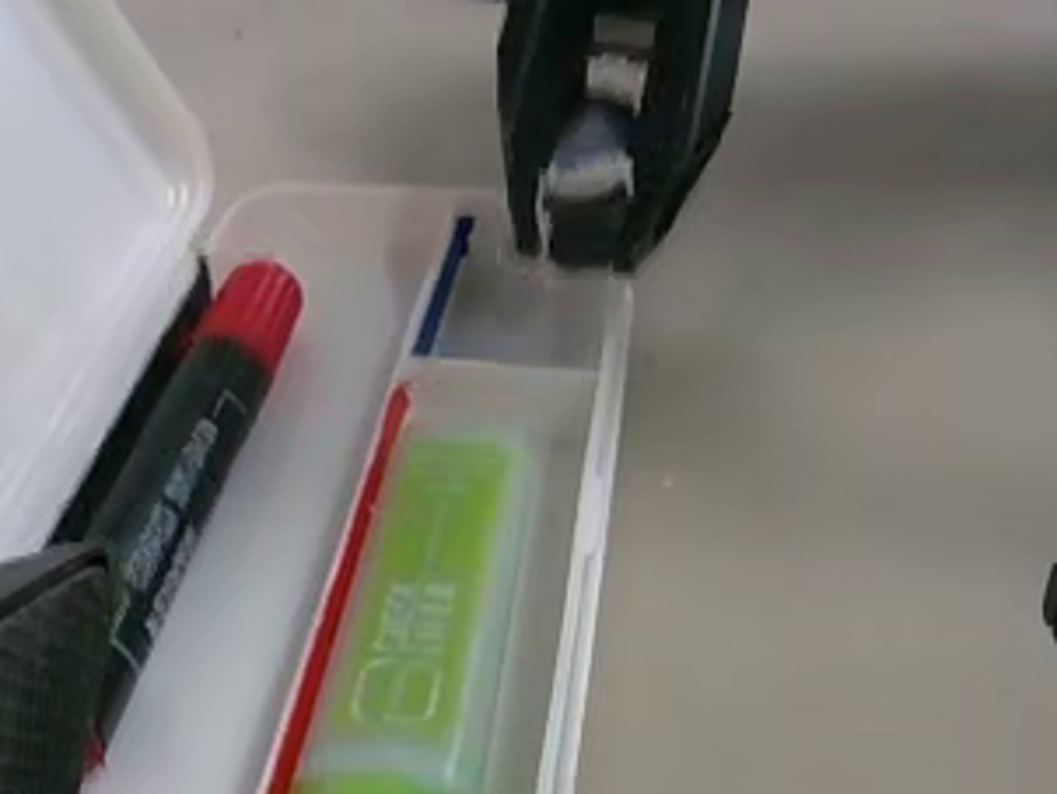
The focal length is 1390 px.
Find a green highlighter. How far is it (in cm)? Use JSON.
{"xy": [393, 746], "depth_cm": 19.6}
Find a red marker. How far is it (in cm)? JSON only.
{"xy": [176, 480], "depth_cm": 22.8}
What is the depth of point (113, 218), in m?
0.27
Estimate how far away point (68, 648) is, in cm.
9.4
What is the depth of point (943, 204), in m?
0.32
